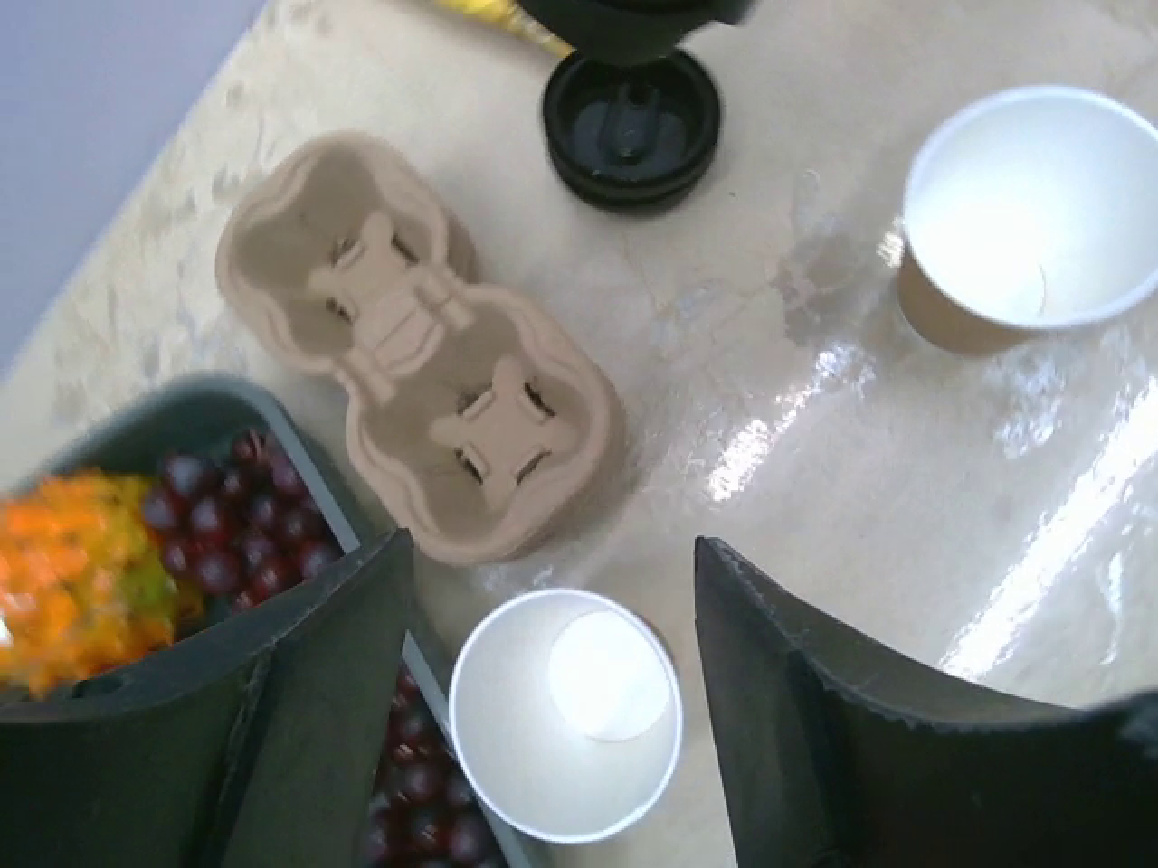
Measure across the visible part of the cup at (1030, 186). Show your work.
Actual span ~ 8.8 cm
Edge pixels: (1030, 87), (1030, 331)
Apparent span = 331 - 87 = 244 px
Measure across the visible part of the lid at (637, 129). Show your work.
Actual span ~ 8.4 cm
Edge pixels: (545, 133), (719, 127)
Apparent span = sqrt((719 - 545)**2 + (133 - 127)**2) = 174 px
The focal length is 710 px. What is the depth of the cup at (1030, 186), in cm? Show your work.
Depth = focal length * actual span / apparent span = 710 * 8.8 / 244 = 25.6 cm
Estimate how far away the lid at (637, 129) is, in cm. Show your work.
Depth = focal length * actual span / apparent span = 710 * 8.4 / 174 = 34.3 cm
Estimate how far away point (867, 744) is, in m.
0.06
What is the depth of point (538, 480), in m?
0.29
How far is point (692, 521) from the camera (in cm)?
34.3
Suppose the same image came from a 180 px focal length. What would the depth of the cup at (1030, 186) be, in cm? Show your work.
Depth = focal length * actual span / apparent span = 180 * 8.8 / 244 = 6.5 cm
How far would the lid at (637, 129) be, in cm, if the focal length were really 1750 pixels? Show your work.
Depth = focal length * actual span / apparent span = 1750 * 8.4 / 174 = 84.5 cm
